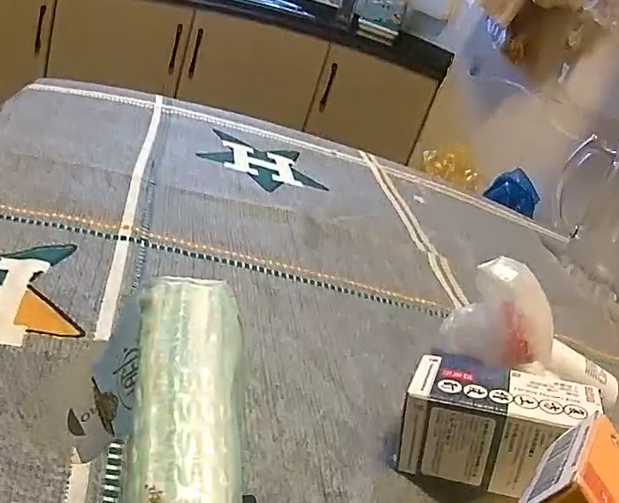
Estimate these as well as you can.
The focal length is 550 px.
- How far back from the lens is the spot at 545,42? Report lengths in meters.
= 1.034
- How far back from the lens is the spot at 597,401? Report lengths in meters.
= 0.188
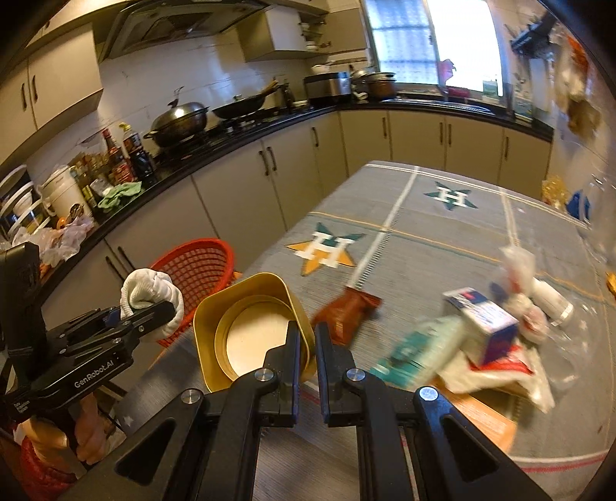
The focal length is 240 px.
- How far back from the lens is the spot at 260,153? Report lengths in meters.
= 0.984
- How far back from the lens is the spot at 446,342? Report lengths in meters.
= 0.141
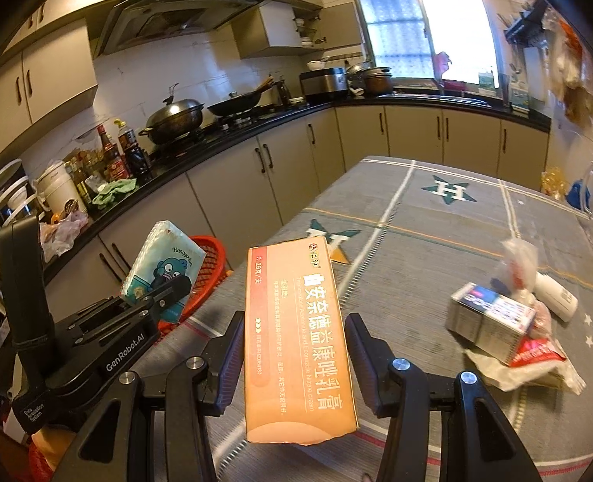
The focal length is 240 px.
- How far back from the lens is the spot at 288,85? Report lengths in meters.
= 1.746
- How far back from the lens is the spot at 364,197? Report lengths in meters.
= 0.384
